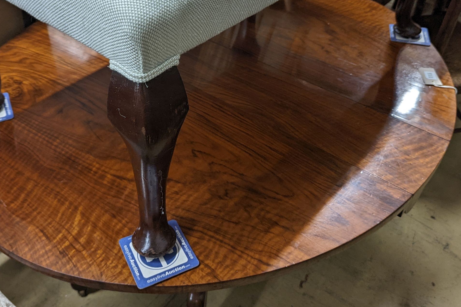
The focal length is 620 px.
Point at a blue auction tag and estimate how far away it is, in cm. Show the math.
Location: (161, 263)
Opposite edges: (129, 267), (194, 253)
Size in the image = sqrt((194 - 129)**2 + (267 - 253)**2) = 66 px
True size ~ 10.5 cm
Distance = focal length * true size / size in the image = 620 * 10.5 / 66 = 98.6 cm
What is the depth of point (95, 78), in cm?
140.1
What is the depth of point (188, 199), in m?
1.094
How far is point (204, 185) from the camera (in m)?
1.125
